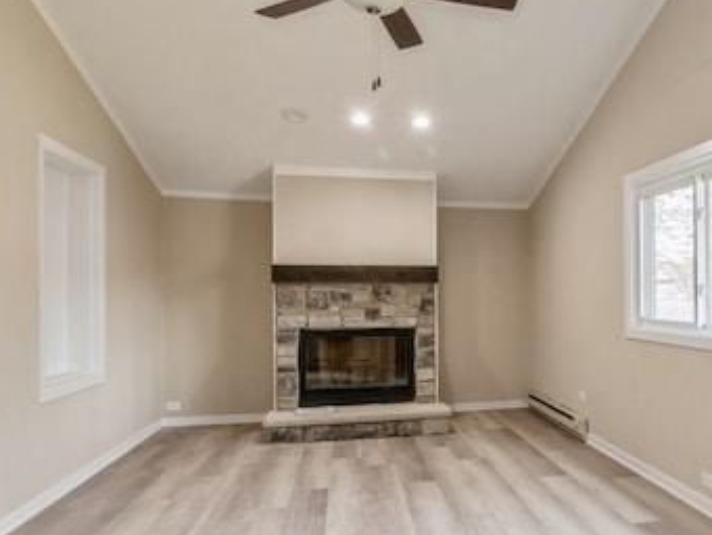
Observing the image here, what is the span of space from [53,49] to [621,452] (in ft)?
15.4

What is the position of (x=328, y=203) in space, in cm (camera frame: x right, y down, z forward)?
(-19, -60, 561)

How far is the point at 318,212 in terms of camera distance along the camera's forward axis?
5.59 metres

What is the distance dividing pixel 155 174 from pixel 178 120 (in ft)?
3.24

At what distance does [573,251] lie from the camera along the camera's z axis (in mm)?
4769

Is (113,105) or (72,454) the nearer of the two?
(72,454)

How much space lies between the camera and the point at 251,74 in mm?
4442

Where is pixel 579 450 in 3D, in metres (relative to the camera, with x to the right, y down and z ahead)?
(1.81, 1.48, 4.05)

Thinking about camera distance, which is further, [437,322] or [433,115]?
[437,322]

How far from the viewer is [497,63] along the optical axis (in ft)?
13.3

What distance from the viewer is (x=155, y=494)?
3809 millimetres

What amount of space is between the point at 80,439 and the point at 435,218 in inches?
136

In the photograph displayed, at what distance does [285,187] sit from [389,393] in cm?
225

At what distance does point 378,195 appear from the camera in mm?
5625

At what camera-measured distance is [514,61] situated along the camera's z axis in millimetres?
4024

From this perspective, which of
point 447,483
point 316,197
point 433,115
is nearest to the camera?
point 447,483

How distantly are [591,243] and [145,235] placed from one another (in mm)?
4048

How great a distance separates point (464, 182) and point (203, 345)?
10.3 feet

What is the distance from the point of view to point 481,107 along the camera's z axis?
180 inches

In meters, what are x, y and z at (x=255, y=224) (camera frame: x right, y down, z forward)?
(-0.95, -0.41, 6.14)

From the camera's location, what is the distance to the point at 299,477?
13.0 feet

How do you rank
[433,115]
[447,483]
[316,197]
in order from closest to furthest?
1. [447,483]
2. [433,115]
3. [316,197]

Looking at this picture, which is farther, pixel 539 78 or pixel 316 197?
pixel 316 197
